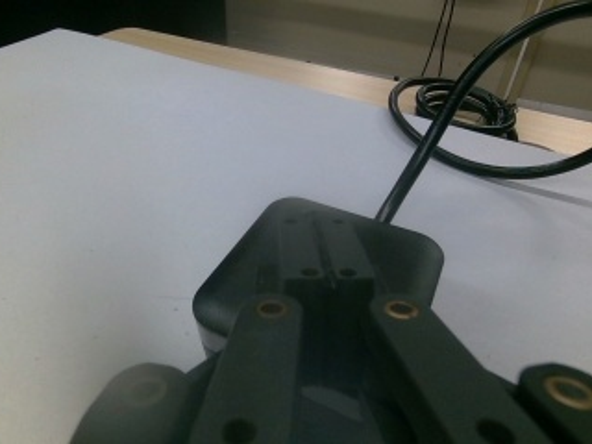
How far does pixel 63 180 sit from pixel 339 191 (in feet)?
0.569

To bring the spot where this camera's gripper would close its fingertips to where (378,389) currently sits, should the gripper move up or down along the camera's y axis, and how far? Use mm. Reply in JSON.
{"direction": "down", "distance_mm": 23}

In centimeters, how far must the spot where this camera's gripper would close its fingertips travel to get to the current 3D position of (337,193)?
12.5

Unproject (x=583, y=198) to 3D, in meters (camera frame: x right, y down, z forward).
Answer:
(0.161, -0.013, 0.233)

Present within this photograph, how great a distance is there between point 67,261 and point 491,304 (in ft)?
0.660

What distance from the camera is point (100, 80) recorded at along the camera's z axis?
0.362 metres

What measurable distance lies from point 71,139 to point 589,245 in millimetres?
328

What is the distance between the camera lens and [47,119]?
1.016 ft

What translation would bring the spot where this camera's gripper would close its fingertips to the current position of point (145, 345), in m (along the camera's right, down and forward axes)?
(-0.065, 0.044, 0.049)

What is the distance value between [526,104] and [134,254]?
1.387 m

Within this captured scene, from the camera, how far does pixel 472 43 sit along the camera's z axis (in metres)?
1.257

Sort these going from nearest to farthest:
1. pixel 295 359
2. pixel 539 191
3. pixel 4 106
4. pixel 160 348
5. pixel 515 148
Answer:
pixel 295 359 < pixel 160 348 < pixel 539 191 < pixel 515 148 < pixel 4 106

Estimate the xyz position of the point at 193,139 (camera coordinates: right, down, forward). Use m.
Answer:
(-0.073, -0.059, 0.282)

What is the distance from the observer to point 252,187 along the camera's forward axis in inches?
9.43

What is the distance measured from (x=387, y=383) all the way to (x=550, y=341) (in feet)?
0.448

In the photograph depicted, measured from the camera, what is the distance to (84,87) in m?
0.352

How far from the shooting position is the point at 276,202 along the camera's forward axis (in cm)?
13.1

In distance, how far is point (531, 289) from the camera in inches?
7.32

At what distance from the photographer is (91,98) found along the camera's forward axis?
33.4 cm

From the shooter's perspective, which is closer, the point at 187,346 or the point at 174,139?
the point at 187,346

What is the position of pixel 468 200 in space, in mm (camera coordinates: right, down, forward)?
(97, -12, 231)

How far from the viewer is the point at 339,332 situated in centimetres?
8.0

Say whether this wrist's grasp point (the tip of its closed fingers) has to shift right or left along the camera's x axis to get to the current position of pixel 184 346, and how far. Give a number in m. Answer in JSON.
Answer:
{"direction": "left", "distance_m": 0.048}

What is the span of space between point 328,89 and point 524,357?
0.289 metres

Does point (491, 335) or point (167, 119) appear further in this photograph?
point (167, 119)

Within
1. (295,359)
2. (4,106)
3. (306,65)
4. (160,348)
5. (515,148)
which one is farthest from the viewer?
(306,65)
